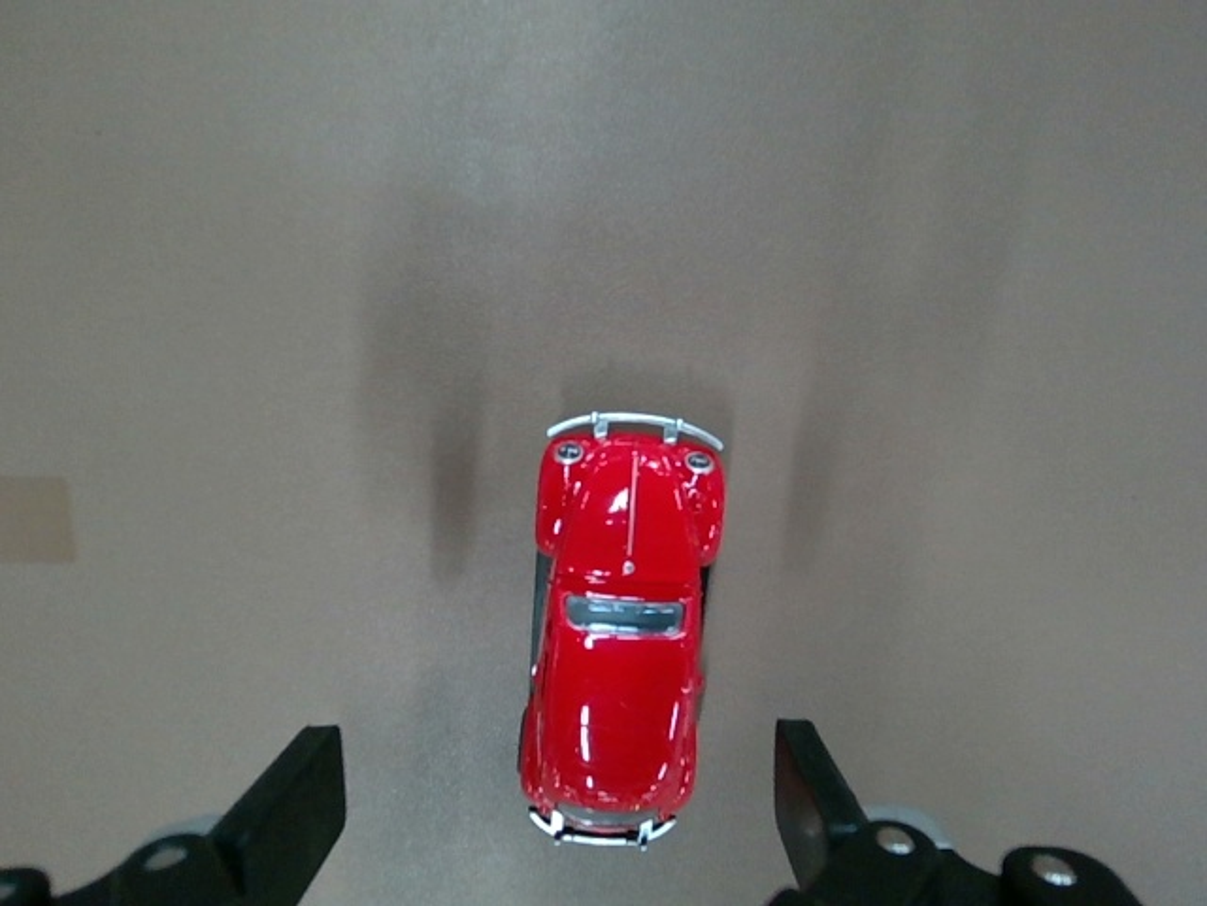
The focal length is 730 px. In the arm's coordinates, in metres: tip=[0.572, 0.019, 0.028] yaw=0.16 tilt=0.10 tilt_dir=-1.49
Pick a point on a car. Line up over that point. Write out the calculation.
Car: at (630, 486)
Going straight down, the gripper lands at: (566, 715)
Offset right in the picture ≈ 0.017 m
Offset up in the picture ≈ 0.053 m
Picture right, in the arm's axes = (cos(yaw), sin(yaw)) = (cos(0.16), sin(0.16)) = (0.987, 0.159)
Picture up, in the arm's axes = (-sin(yaw), cos(yaw)) = (-0.159, 0.987)
Move = offset right * picture right + offset up * picture up = 0.017 * (0.987, 0.159) + 0.053 * (-0.159, 0.987) = (0.008, 0.055) m
Goal = tip + move = (0.572, 0.019) + (0.008, 0.055) = (0.580, 0.074) m
Distance to move = sqrt(0.008^2 + 0.055^2) = 0.056 m
Lined up to begin with (within 0.02 m)? 0.056 >= 0.02, so no
